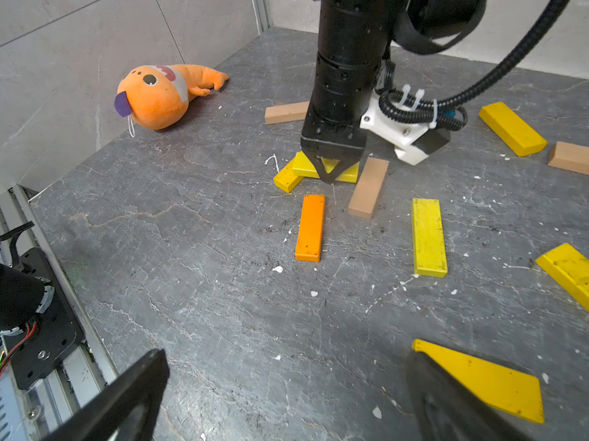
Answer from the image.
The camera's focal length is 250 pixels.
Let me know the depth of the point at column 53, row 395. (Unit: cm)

About 26.0 cm from the camera.

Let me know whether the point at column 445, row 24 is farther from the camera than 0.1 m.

yes

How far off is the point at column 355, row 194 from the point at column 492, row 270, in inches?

That's roughly 6.5 in.

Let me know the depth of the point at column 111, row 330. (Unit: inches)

Estimated at 11.5 in.

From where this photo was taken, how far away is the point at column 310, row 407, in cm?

Somewhere near 22.5 cm.

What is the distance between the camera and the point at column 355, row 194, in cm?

Roughly 32.6 cm.

